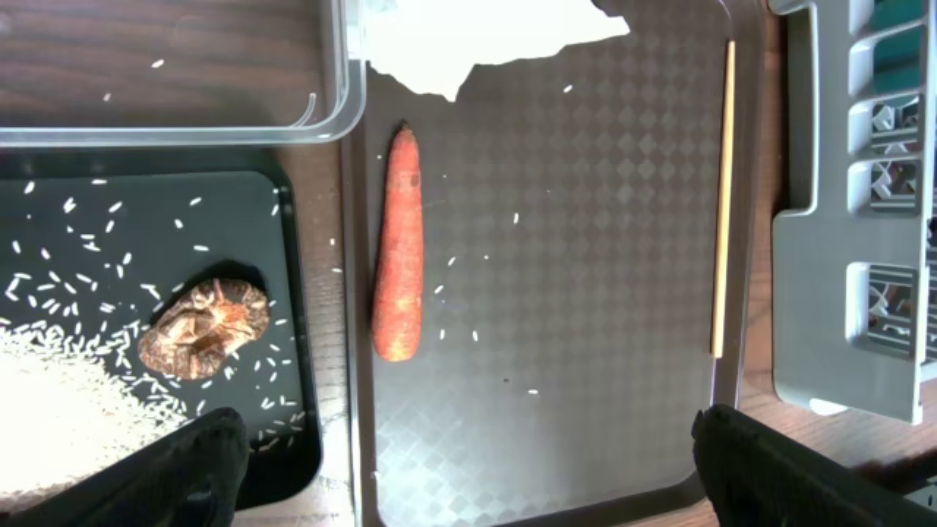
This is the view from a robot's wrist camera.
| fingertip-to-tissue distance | 8.9 inches. |
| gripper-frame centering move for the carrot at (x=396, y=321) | 1.8 inches left, 3.1 inches down. |
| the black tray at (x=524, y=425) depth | 13.3 inches. |
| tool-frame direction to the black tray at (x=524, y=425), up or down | Down. |
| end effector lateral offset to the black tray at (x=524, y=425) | 1.4 inches right. |
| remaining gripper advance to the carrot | 6.4 inches. |
